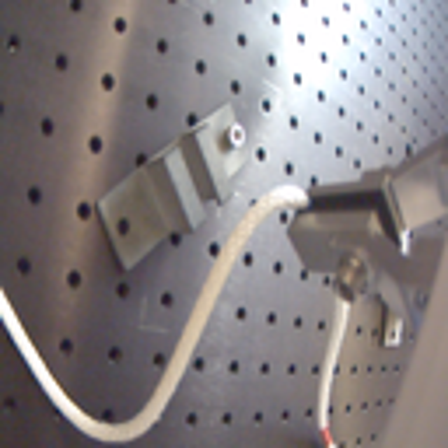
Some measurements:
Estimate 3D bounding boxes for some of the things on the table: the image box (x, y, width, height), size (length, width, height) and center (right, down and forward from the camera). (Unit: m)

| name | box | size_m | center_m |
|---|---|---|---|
| metal bracket | [98, 105, 150, 165] | [0.087, 0.030, 0.028] | [-0.017, -0.017, 0.178] |

